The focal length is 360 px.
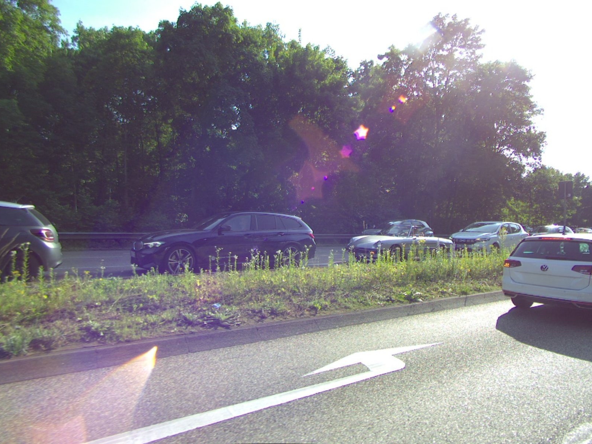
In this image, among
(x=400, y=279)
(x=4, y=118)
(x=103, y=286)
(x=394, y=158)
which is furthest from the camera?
(x=394, y=158)

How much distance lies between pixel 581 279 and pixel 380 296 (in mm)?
2988

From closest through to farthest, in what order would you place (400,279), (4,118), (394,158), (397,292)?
1. (397,292)
2. (400,279)
3. (4,118)
4. (394,158)

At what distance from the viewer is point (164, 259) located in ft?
24.5

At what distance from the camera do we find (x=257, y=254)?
6.36 metres

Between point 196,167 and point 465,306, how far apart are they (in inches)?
792

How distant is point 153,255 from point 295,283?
303 cm

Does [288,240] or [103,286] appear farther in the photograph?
[288,240]

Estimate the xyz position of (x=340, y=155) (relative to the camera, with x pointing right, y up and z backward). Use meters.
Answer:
(3.23, 4.70, -27.08)

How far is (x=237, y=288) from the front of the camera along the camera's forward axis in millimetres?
6164

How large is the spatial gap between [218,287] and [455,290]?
518cm

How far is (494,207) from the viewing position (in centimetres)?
4788

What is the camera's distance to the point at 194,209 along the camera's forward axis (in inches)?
914

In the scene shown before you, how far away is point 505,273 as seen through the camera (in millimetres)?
6334

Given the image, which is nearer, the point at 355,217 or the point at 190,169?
the point at 190,169

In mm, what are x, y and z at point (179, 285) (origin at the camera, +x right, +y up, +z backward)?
(-1919, -1008, -5898)

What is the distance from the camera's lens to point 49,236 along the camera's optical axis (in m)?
6.46

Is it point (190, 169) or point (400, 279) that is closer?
point (400, 279)

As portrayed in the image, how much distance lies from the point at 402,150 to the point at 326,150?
8.36 meters

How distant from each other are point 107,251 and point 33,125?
1445 centimetres

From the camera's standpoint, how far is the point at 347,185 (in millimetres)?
24999

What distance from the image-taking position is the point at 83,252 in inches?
506

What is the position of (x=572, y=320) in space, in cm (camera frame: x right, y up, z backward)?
(453, -156, -623)
